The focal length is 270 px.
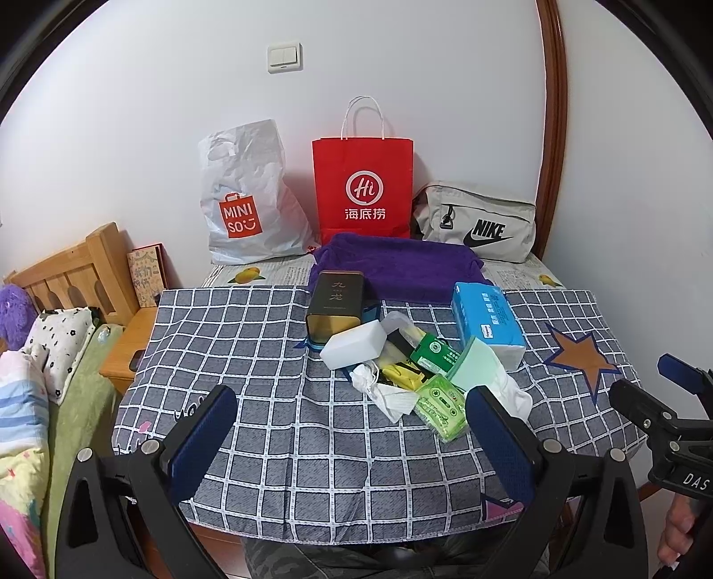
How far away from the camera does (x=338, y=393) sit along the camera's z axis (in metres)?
0.345

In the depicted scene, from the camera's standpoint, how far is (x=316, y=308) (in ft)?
1.292

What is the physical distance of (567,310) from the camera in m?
0.462

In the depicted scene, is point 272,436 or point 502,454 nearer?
point 502,454

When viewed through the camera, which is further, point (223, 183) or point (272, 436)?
point (223, 183)

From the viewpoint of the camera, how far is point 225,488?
0.778 ft

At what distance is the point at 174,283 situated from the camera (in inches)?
32.99

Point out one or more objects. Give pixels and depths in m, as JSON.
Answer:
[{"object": "red paper bag", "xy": [363, 187], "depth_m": 0.586}, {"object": "white sponge block", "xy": [354, 349], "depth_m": 0.345}, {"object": "white MINISO bag", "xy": [245, 195], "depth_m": 0.496}, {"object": "grey Nike pouch", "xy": [478, 222], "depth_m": 0.602}, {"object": "dark tin", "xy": [335, 298], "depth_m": 0.408}, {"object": "checked cloth", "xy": [249, 338], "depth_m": 0.428}]

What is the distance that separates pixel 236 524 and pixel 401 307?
1.382ft

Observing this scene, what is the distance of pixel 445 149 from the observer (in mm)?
640

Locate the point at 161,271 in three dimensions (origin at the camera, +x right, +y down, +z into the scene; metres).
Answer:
(-0.640, -0.129, 0.754)

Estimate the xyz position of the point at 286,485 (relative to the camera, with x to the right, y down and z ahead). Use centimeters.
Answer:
(-7.1, 19.1, 24.8)

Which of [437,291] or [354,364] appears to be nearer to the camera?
[354,364]

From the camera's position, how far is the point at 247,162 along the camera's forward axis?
46.2 cm

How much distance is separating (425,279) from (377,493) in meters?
0.424

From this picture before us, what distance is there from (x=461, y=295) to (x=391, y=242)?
269 millimetres

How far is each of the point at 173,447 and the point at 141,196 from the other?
3.080 ft

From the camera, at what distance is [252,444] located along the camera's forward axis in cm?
28.6
